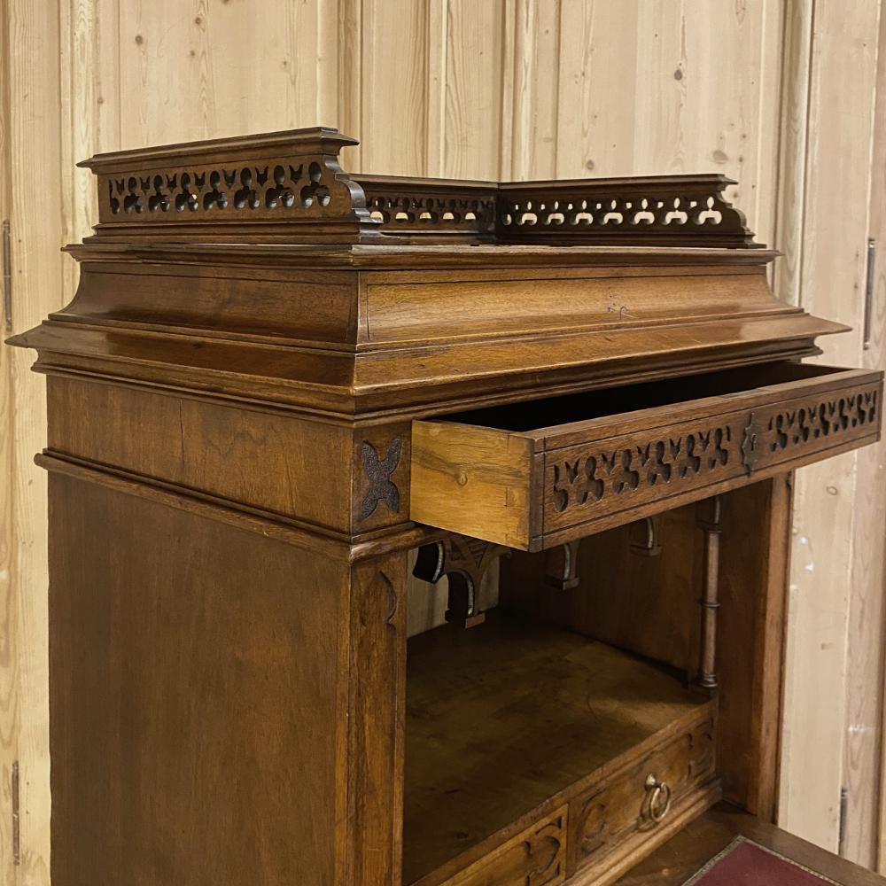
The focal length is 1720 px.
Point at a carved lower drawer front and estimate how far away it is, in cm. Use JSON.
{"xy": [640, 796], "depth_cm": 222.2}
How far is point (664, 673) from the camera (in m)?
2.38
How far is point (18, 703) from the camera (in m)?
2.20
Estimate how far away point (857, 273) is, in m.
2.83
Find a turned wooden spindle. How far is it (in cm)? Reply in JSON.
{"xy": [711, 591], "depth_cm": 228.2}
